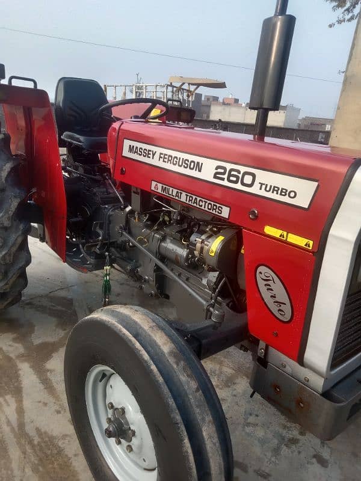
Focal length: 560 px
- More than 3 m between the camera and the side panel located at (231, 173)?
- no
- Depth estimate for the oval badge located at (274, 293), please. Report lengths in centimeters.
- roughly 217.7 cm
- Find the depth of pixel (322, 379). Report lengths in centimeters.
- roughly 209.4 cm
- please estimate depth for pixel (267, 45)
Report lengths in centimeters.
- roughly 214.2 cm
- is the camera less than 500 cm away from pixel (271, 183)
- yes
